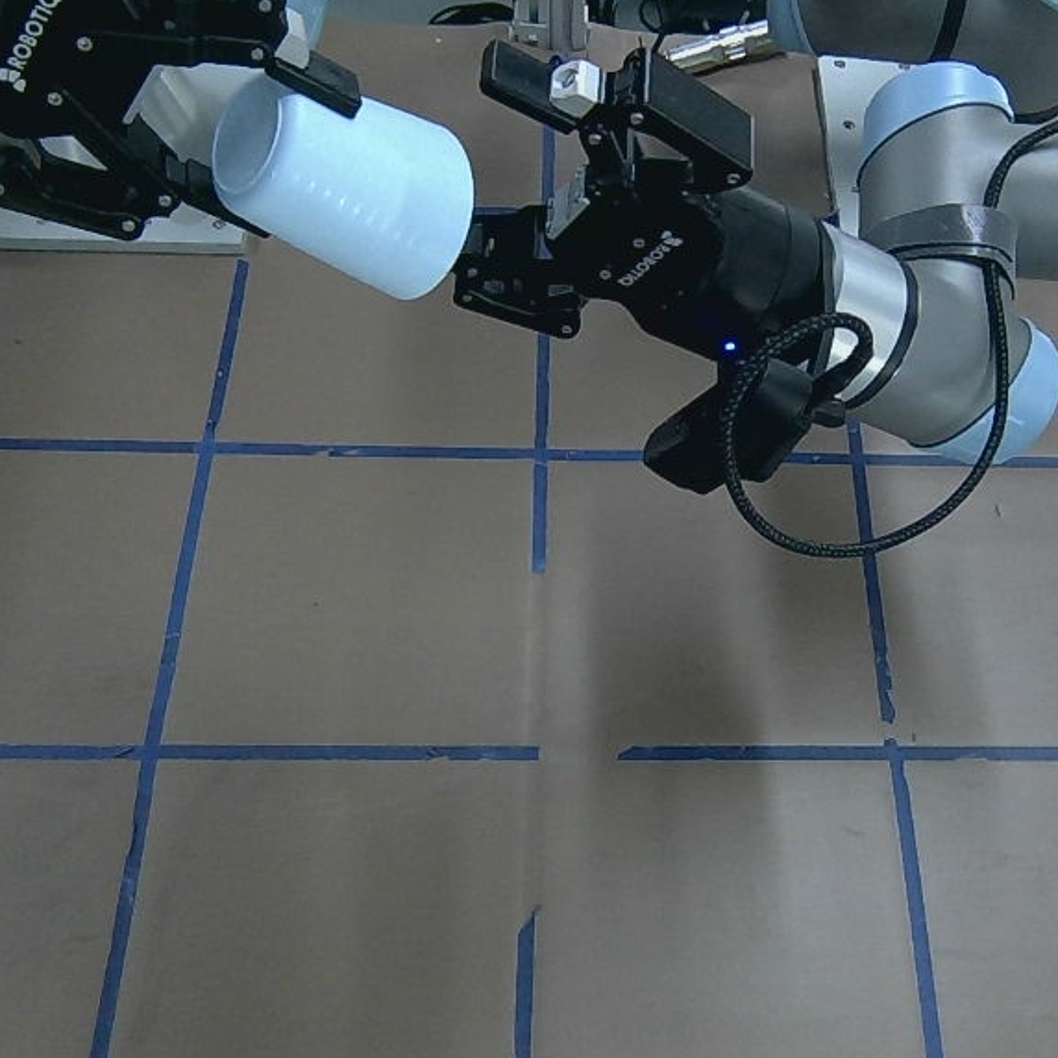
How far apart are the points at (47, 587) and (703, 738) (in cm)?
47.2
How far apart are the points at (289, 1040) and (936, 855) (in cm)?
41.5
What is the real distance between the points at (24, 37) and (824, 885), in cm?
63.1
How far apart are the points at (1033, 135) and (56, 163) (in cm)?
44.0
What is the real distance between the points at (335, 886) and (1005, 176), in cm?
56.4
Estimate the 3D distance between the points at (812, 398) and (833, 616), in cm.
42.7
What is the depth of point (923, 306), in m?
0.58
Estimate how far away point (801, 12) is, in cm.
96.1
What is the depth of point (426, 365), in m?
1.00
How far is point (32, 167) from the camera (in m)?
0.49
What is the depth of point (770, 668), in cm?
89.0
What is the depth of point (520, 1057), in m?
0.76
